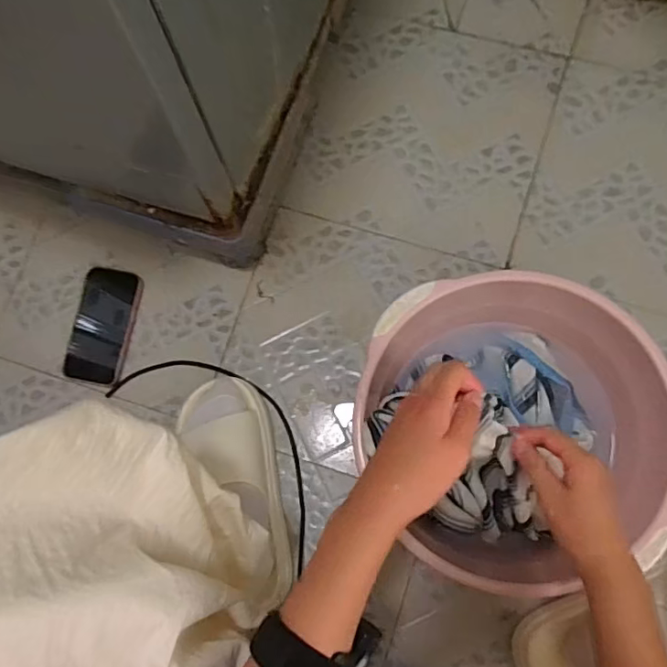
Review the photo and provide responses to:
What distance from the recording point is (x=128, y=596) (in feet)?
0.945

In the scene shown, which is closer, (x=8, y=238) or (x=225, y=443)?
(x=225, y=443)

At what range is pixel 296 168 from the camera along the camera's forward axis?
0.748 metres

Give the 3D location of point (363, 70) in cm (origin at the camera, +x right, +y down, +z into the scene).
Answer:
(3.9, -34.0, 76.8)

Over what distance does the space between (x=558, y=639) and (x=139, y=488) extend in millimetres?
460

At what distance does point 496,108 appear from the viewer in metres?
0.741

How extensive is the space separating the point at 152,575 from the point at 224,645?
9.0 centimetres

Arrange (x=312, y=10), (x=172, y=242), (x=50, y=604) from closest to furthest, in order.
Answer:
(x=50, y=604)
(x=312, y=10)
(x=172, y=242)

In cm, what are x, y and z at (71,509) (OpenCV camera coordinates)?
(-15.8, 10.7, 32.3)

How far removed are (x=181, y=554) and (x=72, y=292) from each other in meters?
0.455

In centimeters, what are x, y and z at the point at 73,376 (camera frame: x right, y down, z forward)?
(-31.9, 5.6, 67.4)

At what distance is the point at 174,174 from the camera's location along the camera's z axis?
21.93 inches

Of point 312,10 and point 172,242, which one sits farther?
point 172,242

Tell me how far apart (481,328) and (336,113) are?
343 mm

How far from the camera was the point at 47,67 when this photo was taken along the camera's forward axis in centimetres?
48.9

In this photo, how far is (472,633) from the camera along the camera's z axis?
1.915 feet

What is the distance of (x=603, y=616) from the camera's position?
1.162ft

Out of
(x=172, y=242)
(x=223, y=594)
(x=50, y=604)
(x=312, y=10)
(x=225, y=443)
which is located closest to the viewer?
(x=50, y=604)

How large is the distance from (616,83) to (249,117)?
47.3 cm

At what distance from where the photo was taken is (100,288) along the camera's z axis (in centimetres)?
70.5

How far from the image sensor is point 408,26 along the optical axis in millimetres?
779

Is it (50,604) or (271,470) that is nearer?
(50,604)

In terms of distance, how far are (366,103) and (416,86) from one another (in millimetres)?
69
